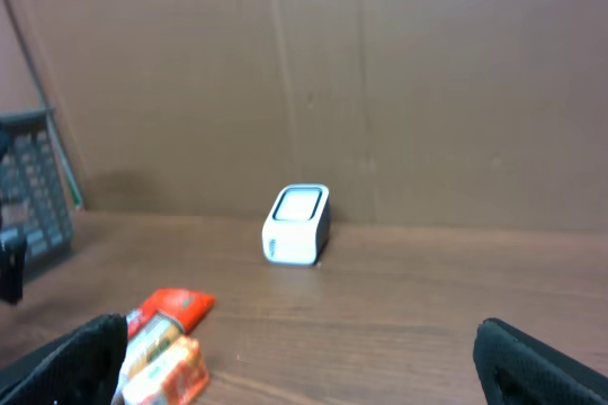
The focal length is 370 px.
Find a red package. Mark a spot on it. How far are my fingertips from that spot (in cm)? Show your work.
Where the fingertips would meet: pixel (301, 335), depth ≈ 9.5 cm
Red package: pixel (184, 304), depth ≈ 46.0 cm
Forward = object depth - fingertip depth = 46.0 - 9.5 = 36.5 cm
Right of the fingertips ≈ -14.8 cm
Down from the fingertips ≈ 9.6 cm
Straight-line distance = √(forward² + right² + down²) = √(36.5² + (-14.8)² + 9.6²) = 40.5 cm
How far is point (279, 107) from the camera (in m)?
0.663
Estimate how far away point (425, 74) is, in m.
0.548
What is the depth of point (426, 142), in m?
0.584
